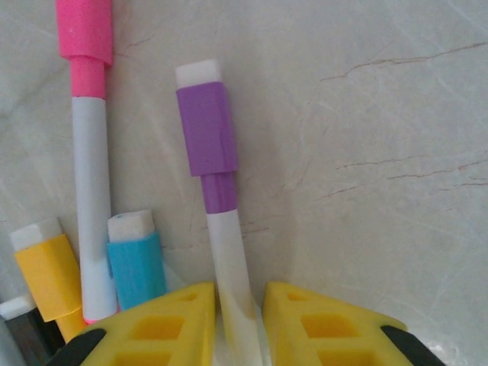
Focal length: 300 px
If the photo were read like a map with north at the top, which of the pink cap seen at (84, 30) or the yellow cap seen at (46, 274) would be further south? Return JSON.
Answer: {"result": "the yellow cap"}
Treating the picture as a map oriented with north at the top, which is further south: the purple cap seen at (207, 130) or the pink cap seen at (84, 30)? Return JSON.
Answer: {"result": "the purple cap"}
To drag a cursor across this photo from the yellow cap seen at (46, 274) to the purple cap seen at (207, 130), which way would you move the mouse, right or left? Return JSON.
Answer: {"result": "right"}
After rotating the photo 90 degrees counterclockwise, is the pink cap seen at (84, 30) higher or lower than the purple cap seen at (207, 130)? Return JSON.
Answer: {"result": "lower"}
